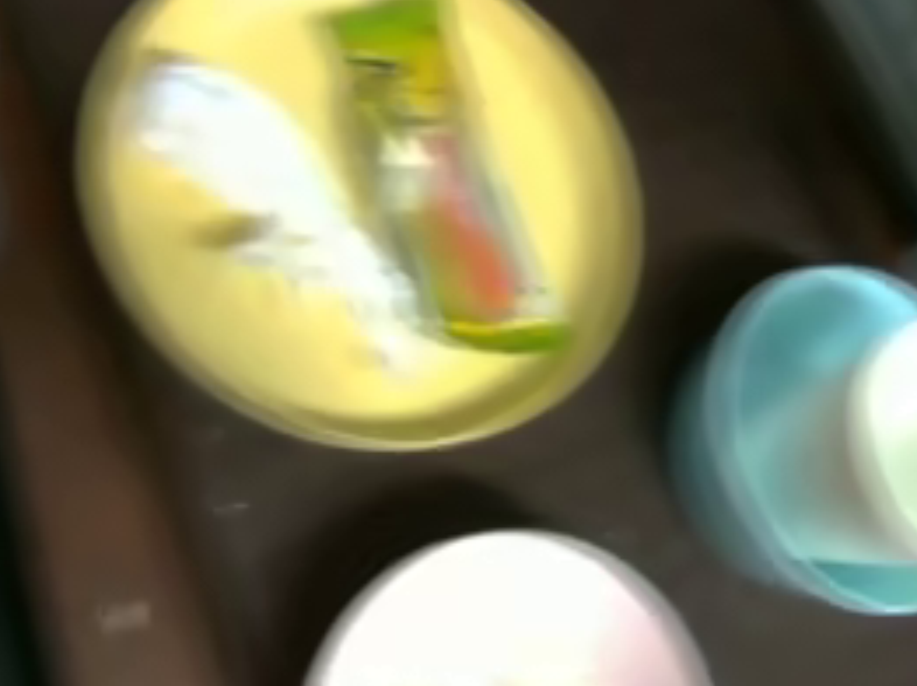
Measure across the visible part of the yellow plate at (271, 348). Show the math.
Actual span ≈ 19.1 cm
Edges: (82, 190), (635, 190)
Span in the image = 635 − 82 = 553 px
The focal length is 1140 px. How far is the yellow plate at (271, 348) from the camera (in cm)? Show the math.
Distance = focal length × actual span ÷ span in the image = 1140 × 19.1 ÷ 553 = 39.4 cm
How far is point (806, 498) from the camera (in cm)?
35.7
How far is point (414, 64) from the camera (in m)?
0.406
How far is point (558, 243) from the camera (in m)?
0.414
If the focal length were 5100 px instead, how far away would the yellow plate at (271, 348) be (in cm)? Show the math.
Distance = focal length × actual span ÷ span in the image = 5100 × 19.1 ÷ 553 = 176.1 cm
